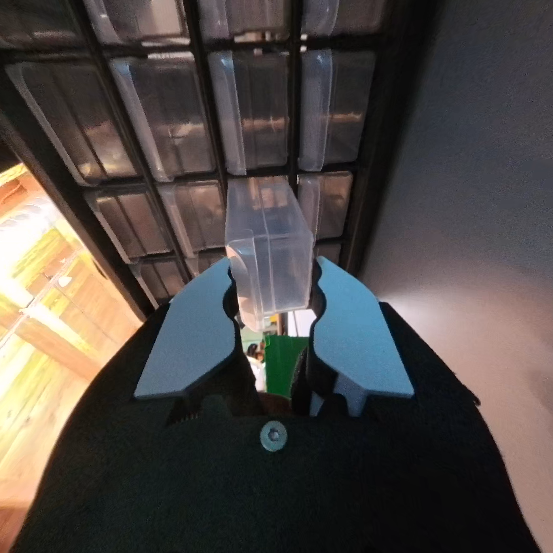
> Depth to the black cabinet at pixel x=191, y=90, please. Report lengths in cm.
12.0 centimetres
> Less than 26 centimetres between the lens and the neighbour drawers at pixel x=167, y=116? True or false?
True
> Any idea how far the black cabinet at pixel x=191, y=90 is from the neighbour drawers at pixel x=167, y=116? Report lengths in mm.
19 millimetres
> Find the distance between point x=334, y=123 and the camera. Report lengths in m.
0.132 metres
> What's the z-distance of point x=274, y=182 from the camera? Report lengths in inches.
5.6 inches
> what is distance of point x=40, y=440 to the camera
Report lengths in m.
2.550 metres
